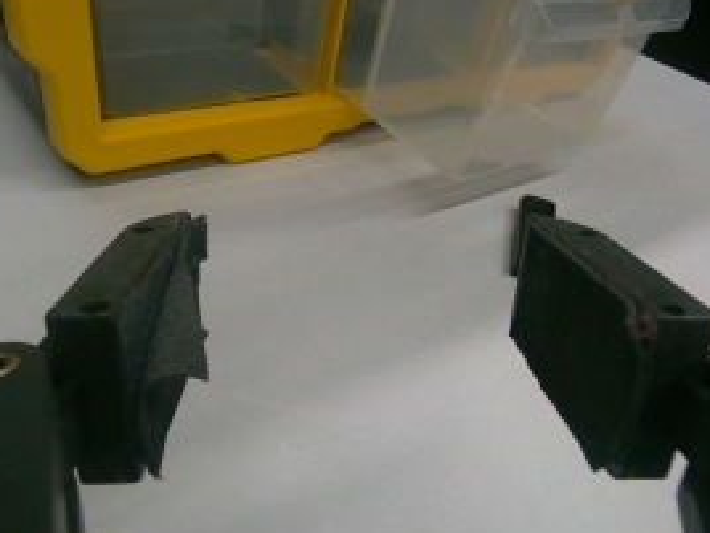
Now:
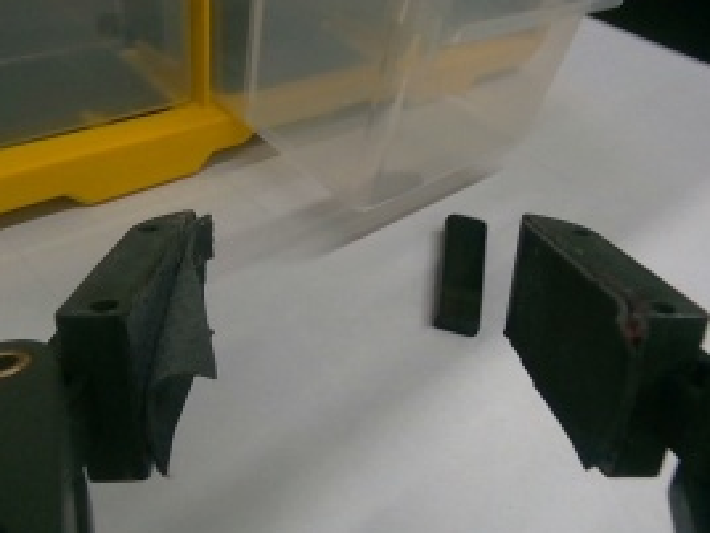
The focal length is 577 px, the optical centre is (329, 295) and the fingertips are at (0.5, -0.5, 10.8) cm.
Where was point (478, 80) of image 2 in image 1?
[548, 97]
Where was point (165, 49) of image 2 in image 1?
[296, 48]
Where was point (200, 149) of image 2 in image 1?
[318, 130]
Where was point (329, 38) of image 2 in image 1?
[425, 54]
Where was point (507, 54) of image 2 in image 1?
[574, 79]
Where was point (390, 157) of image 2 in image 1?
[481, 147]
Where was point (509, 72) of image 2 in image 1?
[574, 96]
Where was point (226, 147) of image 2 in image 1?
[339, 130]
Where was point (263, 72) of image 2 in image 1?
[381, 69]
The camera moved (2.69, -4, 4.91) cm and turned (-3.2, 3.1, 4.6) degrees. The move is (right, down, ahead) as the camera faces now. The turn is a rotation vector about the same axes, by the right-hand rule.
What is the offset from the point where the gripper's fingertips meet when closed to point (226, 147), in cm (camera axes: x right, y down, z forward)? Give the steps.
In image 1: (339, 130)
Lens distortion: small
Corrected for the turn = (339, 130) rotated by (3.2, -3.1, -4.6) degrees = (293, 95)
Disparity in x = 293 - 226 = 67 px
Pixels from centre = 293 - 329 = -36 px
Depth = (focal length * move right - pixels from centre * move ahead) / disparity = (577 * 2.69 - (-36) * 4.91) / 67 = (1552.13 - (-176.76)) / 67 = 1728.89 / 67 = 25.8 cm
Right of the camera = (x - centre x) * depth / focal length = (226 - 329) * 25.8 / 577 = -4.6 cm
Down from the camera = (y - centre y) * depth / focal length = (147 - 295) * 25.8 / 577 = -6.6 cm
From the fingertips = (right, down, depth) - fingertips = (-4.6, -6.6, 25.8) - (0.5, -0.5, 10.8) = (-5.1, -6.1, 15.0) cm
Would closing now pinch that exact spot? no
